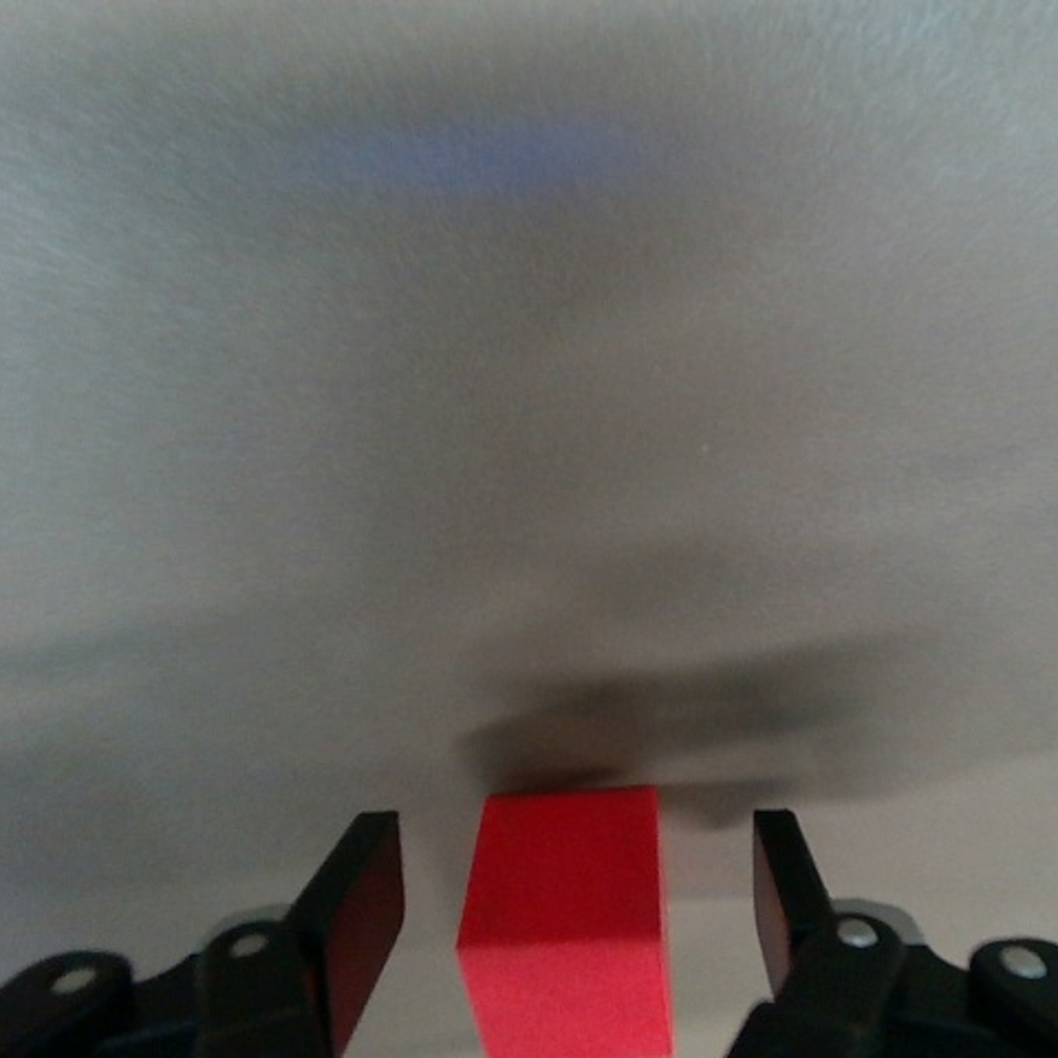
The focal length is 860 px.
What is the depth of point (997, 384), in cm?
12.7
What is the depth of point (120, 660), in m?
0.154
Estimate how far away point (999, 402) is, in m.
0.128
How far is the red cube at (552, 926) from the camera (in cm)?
14.5
